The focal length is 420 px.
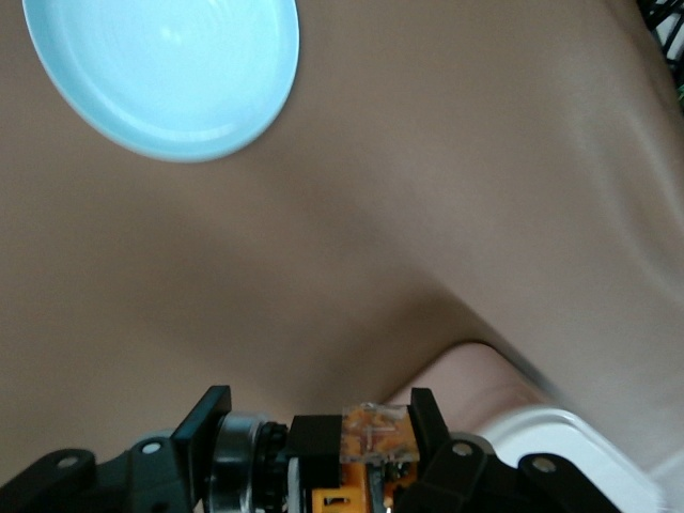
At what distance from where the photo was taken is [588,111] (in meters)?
0.408

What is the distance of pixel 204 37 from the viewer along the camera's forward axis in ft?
1.031

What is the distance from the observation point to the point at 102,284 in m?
0.391

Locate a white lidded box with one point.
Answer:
(555,449)

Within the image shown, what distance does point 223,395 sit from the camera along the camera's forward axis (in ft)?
0.485

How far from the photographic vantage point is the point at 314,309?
17.72 inches

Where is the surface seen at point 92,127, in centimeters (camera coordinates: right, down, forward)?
(-20.4, -10.8, 33.1)

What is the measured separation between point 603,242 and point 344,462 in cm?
48.4

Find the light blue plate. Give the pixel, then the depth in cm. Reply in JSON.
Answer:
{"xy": [160, 74], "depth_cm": 32.0}

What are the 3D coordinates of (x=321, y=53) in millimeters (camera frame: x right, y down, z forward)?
(-20, -171, 340)

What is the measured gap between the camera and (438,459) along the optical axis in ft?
0.352

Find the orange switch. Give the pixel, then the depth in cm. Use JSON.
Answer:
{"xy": [370, 438], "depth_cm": 12.8}

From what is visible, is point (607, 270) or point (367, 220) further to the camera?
point (607, 270)

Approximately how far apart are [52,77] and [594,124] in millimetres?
479

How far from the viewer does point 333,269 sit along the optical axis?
433 mm

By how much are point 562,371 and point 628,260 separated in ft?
0.579

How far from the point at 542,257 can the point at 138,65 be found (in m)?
0.444

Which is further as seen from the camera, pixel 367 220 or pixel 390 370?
pixel 390 370

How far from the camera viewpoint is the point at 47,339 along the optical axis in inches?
15.96

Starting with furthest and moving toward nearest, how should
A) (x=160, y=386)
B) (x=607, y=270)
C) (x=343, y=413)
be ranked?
(x=607, y=270), (x=160, y=386), (x=343, y=413)
